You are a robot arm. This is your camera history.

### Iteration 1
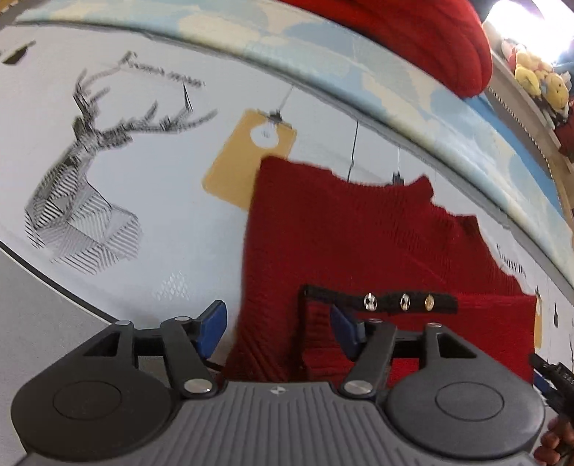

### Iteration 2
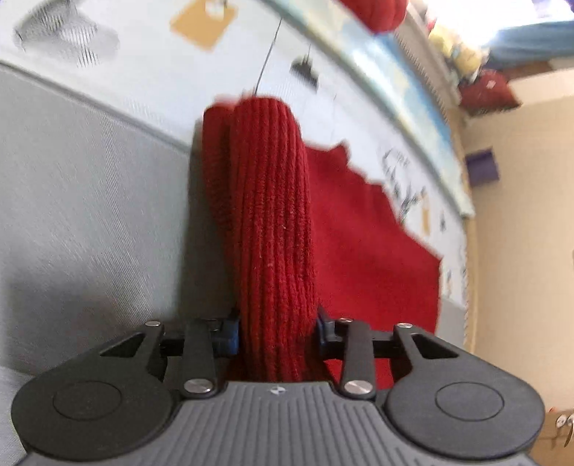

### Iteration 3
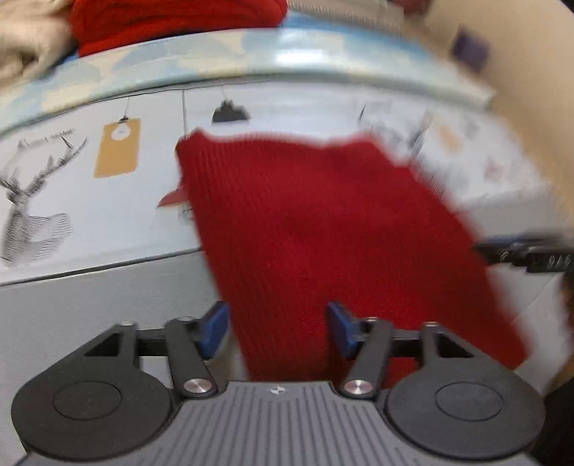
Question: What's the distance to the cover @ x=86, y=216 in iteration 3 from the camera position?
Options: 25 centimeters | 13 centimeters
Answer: 25 centimeters

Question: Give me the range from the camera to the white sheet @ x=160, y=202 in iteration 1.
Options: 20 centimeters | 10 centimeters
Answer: 20 centimeters

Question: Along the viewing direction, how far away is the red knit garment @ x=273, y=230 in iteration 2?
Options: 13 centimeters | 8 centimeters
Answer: 13 centimeters

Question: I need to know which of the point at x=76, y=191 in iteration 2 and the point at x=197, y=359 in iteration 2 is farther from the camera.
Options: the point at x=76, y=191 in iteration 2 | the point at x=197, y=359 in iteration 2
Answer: the point at x=76, y=191 in iteration 2

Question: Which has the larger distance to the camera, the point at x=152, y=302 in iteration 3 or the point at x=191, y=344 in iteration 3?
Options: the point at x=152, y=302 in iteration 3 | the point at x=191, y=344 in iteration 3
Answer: the point at x=152, y=302 in iteration 3

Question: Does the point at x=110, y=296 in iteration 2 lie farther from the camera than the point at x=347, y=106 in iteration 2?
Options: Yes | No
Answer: No

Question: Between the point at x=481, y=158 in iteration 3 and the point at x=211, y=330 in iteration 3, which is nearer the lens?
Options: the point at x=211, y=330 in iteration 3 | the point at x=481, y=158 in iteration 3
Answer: the point at x=211, y=330 in iteration 3

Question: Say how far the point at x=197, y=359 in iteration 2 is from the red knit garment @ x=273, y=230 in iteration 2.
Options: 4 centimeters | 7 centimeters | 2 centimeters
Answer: 7 centimeters

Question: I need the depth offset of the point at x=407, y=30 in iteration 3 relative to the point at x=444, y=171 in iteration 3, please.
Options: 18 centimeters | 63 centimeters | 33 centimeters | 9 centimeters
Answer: 63 centimeters

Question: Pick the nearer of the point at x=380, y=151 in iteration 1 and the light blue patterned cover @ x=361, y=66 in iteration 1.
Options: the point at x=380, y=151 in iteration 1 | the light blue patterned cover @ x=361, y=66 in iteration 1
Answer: the point at x=380, y=151 in iteration 1

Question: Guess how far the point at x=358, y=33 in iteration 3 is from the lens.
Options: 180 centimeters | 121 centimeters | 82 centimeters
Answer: 82 centimeters

